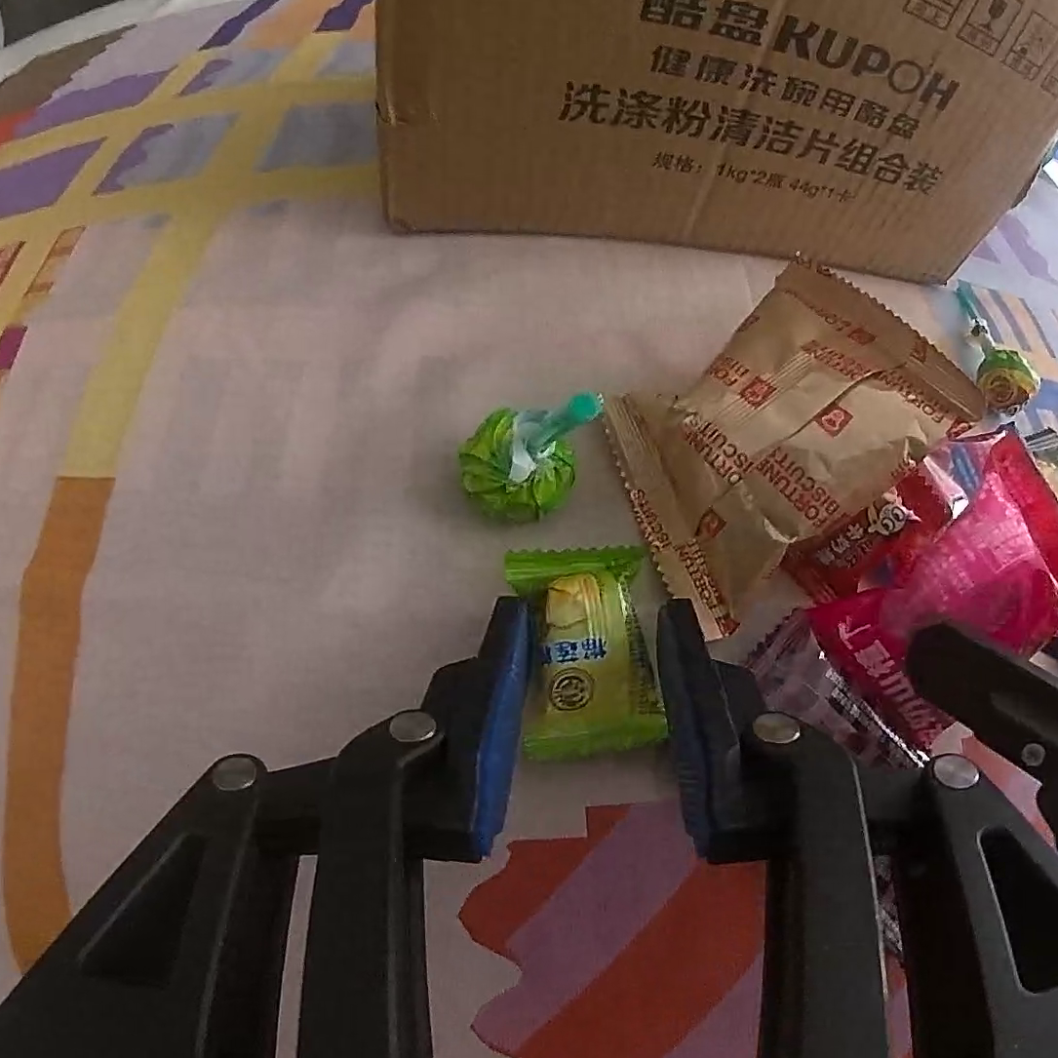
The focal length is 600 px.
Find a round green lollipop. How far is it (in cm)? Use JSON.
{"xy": [515, 463], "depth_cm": 11.9}
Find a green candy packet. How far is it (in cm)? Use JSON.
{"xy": [591, 692], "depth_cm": 10.9}
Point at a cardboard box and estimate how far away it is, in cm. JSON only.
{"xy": [688, 22], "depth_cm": 12.0}
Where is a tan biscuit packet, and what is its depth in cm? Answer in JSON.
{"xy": [824, 397], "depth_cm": 11.8}
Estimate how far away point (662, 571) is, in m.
0.132
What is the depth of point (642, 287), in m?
0.183
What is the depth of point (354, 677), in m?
0.112
